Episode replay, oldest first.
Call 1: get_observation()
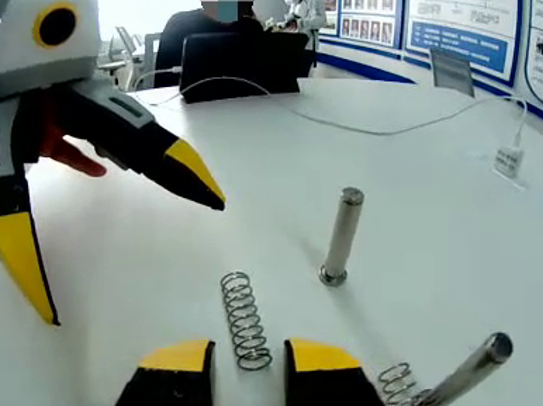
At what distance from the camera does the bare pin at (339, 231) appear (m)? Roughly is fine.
Around 0.15 metres.
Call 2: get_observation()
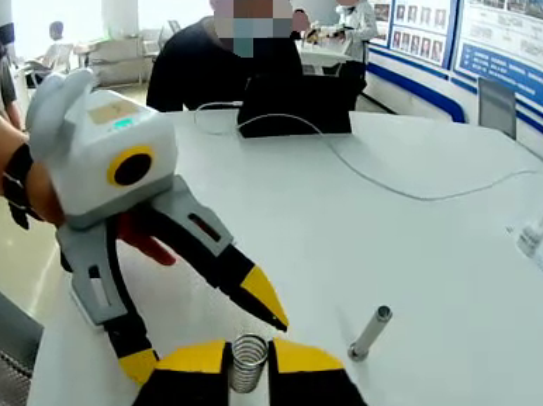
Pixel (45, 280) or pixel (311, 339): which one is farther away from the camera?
Pixel (45, 280).
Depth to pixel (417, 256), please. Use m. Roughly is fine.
Around 0.30 metres.
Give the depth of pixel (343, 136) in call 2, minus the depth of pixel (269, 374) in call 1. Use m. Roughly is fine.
0.45 metres.
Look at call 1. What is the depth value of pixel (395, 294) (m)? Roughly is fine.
Around 0.16 metres.
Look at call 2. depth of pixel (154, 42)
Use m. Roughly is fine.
Around 3.59 metres.
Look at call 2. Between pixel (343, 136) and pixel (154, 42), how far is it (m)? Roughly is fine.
Around 4.15 metres.
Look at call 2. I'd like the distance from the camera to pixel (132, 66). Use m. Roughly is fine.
Around 3.66 metres.
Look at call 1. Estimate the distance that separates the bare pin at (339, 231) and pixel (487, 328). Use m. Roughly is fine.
Around 0.12 metres.
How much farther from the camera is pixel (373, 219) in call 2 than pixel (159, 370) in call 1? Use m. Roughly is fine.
0.27 metres.
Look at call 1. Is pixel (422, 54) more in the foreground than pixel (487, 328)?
No.
